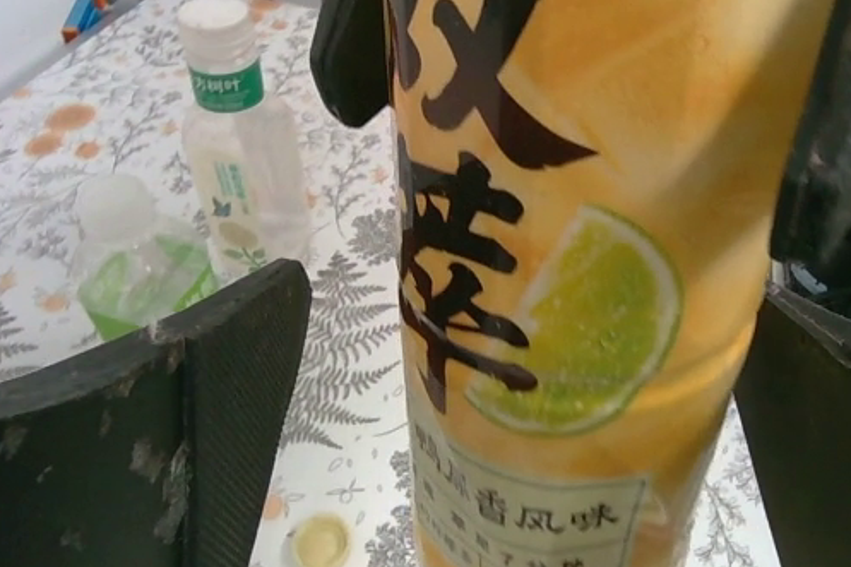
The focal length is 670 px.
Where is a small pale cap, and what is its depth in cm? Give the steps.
Pixel: (321, 542)
Edges: (291, 545), (348, 545)
Apparent span = 348 - 291 = 57 px
Real span: about 3.1 cm
Distance = focal length * real span / apparent span = 670 * 3.1 / 57 = 36.4 cm
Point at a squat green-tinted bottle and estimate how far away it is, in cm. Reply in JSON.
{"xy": [130, 266], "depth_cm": 34.5}
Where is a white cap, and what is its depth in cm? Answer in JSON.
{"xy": [216, 31], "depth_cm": 36.6}
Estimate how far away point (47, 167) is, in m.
0.561
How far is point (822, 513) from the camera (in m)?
0.099
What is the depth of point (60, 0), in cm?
71.4
